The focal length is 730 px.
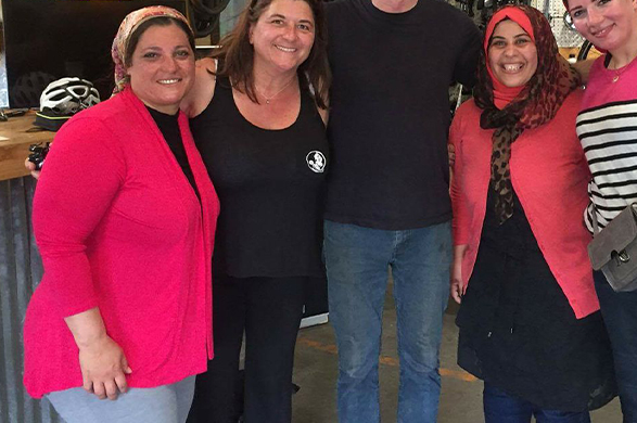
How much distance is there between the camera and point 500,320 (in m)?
2.03

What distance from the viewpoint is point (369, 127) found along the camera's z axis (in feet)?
6.54

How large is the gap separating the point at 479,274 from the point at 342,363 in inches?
19.1

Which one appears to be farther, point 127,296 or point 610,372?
point 610,372

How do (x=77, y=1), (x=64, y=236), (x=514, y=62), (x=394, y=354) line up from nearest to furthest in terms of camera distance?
1. (x=64, y=236)
2. (x=514, y=62)
3. (x=77, y=1)
4. (x=394, y=354)

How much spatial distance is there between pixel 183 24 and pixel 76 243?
595 mm

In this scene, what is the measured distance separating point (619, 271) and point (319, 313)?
2.50 m

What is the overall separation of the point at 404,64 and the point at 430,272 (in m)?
0.60

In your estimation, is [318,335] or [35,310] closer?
[35,310]

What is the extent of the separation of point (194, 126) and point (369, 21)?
0.58m

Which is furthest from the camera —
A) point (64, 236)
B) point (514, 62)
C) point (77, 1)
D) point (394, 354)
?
point (394, 354)

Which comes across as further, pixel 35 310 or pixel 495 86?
pixel 495 86

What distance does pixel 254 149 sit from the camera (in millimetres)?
1864

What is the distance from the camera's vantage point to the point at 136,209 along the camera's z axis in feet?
5.21

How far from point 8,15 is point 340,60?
1.60 meters

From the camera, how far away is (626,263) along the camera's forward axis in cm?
160

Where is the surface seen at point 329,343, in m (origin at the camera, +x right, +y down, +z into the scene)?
(0.06, 0.68, 3.80)

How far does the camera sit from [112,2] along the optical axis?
10.4 feet

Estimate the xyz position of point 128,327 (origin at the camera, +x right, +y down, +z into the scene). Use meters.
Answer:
(-0.41, 0.25, 1.65)

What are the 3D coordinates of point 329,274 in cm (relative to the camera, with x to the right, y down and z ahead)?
(3, 18, 213)

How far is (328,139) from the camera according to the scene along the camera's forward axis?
2.05 metres

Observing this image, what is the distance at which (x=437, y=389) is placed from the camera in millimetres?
2204

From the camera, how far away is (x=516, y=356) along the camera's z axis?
2.01m
